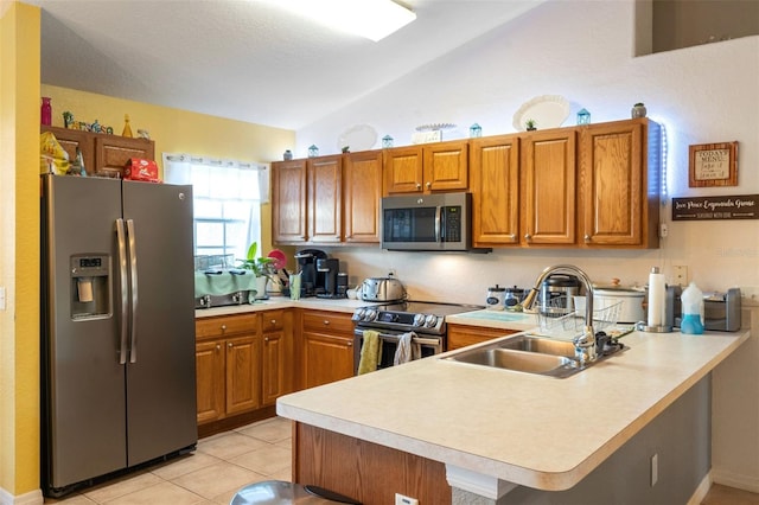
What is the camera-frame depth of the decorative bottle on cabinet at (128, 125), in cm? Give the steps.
Edges: (128, 114), (125, 137)
Actual span across the line of sight ~ 15.4 cm
Span in the image = sqrt((128 - 125)**2 + (137 - 114)**2) = 23 px
Focal length ~ 580 px
Distance from the camera = focal length * actual span / span in the image = 580 * 15.4 / 23 = 388.3 cm
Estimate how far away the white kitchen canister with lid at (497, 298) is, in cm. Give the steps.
Edges: (496, 284), (496, 308)
Actual span across the line of sight ~ 17.0 cm
Span in the image = 308 - 284 = 24 px
Distance from the camera = focal length * actual span / span in the image = 580 * 17.0 / 24 = 410.8 cm
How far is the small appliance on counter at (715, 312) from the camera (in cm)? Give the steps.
Edges: (667, 308), (742, 310)
Actual span across the line of sight ~ 39.8 cm
Span in the image = sqrt((742 - 667)**2 + (310 - 308)**2) = 75 px
Distance from the camera = focal length * actual span / span in the image = 580 * 39.8 / 75 = 307.8 cm
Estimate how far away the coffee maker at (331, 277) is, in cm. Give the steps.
Edges: (331, 257), (331, 298)
Actual span across the line of sight ~ 33.9 cm
Span in the image = 298 - 257 = 41 px
Distance from the camera = focal length * actual span / span in the image = 580 * 33.9 / 41 = 479.6 cm
